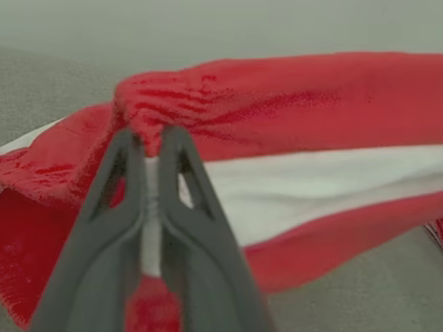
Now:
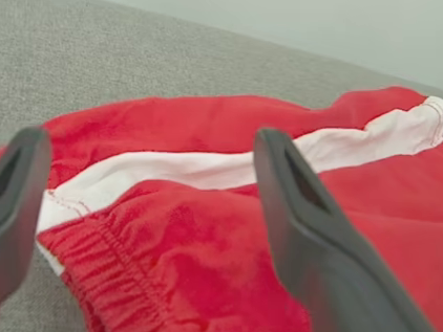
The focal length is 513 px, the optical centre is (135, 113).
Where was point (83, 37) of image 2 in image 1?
out of view
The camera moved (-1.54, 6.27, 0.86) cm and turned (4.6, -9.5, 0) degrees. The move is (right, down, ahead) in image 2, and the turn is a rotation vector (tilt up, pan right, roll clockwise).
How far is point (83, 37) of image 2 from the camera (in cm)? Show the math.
Match in image 1: out of view, so can't triangulate
Estimated depth ~ 28.6 cm
